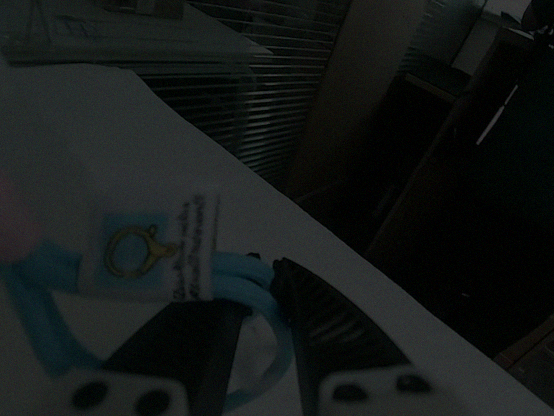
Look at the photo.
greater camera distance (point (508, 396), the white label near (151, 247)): point (508, 396)
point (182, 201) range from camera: 9.4 cm
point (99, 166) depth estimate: 39.7 cm
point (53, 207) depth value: 33.6 cm
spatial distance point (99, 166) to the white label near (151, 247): 34.5 cm
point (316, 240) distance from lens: 42.0 cm
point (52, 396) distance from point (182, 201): 4.6 cm
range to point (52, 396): 7.1 cm
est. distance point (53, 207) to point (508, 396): 42.7 cm
